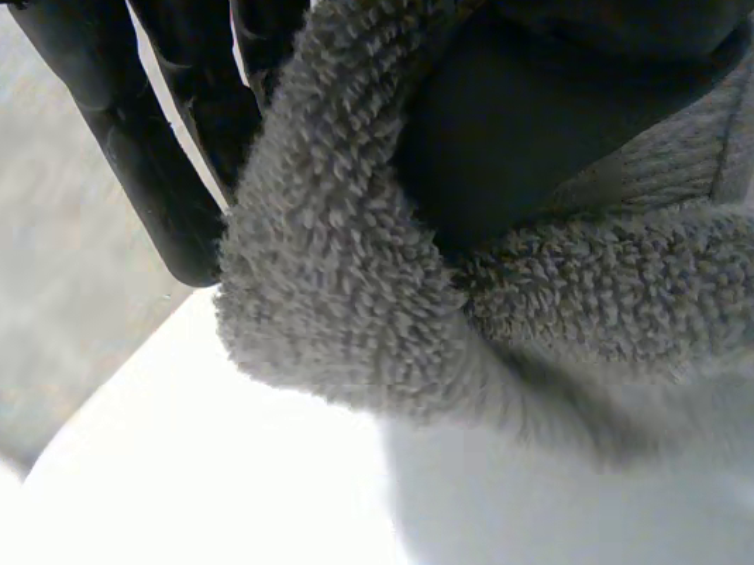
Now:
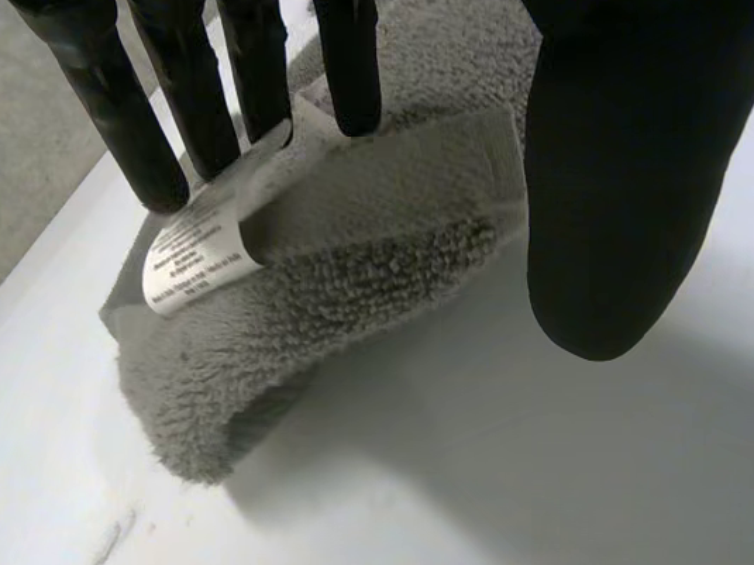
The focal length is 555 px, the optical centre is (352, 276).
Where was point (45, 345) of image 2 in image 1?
[211, 430]
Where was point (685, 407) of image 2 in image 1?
out of view
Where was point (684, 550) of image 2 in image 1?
out of view
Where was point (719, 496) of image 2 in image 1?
out of view
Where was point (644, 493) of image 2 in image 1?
out of view
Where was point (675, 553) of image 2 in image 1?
out of view
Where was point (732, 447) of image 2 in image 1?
out of view
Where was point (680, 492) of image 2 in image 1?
out of view
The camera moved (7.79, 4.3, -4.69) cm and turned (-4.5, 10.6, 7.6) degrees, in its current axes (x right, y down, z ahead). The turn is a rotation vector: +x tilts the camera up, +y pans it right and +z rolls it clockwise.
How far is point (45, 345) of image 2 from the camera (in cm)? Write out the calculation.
In image 1: (211, 430)
Lens distortion: small
Corrected for the turn = (211, 430) rotated by (4.5, -10.6, -7.6) degrees = (120, 417)
Shift in x = 120 - 45 = 75 px
Pixels from centre = 120 - 352 = -232 px
Depth = (focal length * move right - pixels from centre * move ahead) / shift = (555 * 7.79 - (-232) * (-4.69)) / 75 = (4323.45 - 1088.08) / 75 = 3235.37 / 75 = 43.1 cm
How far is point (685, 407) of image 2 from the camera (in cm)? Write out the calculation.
In image 1: out of view, so can't triangulate
Estimated depth ≈ 15.6 cm
